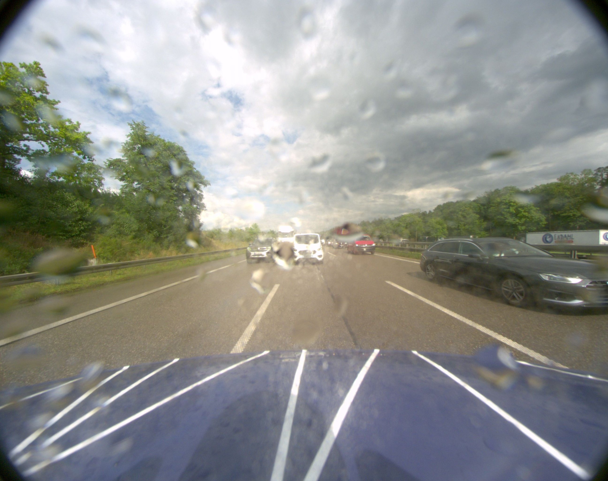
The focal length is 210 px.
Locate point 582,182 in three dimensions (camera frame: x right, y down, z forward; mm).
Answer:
(70125, -15239, 54022)

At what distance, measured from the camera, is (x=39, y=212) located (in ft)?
35.9

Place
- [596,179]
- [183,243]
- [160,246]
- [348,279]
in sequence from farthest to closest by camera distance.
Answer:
[596,179], [183,243], [160,246], [348,279]

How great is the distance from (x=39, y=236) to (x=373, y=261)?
1901 centimetres

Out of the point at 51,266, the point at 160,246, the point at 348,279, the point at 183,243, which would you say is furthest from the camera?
the point at 183,243

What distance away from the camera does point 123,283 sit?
30.5ft

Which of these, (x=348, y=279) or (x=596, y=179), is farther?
(x=596, y=179)

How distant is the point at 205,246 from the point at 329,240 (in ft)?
88.8

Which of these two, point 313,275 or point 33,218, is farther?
point 33,218

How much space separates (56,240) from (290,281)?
1311cm

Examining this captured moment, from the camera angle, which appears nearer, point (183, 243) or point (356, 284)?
point (356, 284)

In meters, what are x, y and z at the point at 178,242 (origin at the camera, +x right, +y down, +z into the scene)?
(-12.05, 0.02, 20.25)

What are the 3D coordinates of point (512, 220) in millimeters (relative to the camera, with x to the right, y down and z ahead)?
(36192, -3870, 37332)

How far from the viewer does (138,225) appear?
16414 millimetres

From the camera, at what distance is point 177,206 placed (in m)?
21.5

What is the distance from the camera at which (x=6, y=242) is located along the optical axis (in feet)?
31.2

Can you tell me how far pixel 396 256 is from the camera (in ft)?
57.9

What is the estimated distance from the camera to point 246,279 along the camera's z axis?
9.46 metres

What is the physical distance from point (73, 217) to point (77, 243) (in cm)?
147

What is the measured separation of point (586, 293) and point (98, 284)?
14086mm

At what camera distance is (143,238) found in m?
17.3

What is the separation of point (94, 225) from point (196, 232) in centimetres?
1233

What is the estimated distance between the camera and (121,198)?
21.7m
